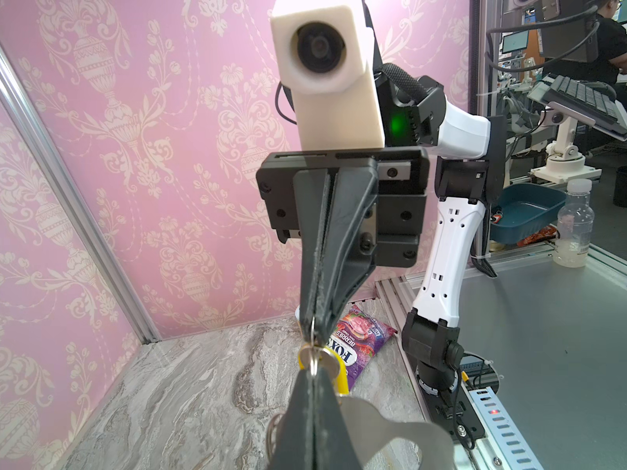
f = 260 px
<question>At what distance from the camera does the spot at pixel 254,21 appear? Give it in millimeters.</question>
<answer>538 mm</answer>
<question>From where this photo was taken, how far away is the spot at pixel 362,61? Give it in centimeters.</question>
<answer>10.5 cm</answer>
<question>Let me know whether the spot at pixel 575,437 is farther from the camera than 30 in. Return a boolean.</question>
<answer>false</answer>
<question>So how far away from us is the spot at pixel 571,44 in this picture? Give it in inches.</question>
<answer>15.1 in</answer>
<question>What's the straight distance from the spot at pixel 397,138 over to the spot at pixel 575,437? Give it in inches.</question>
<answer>19.3 in</answer>
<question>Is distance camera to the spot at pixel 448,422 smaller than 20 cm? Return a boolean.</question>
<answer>false</answer>
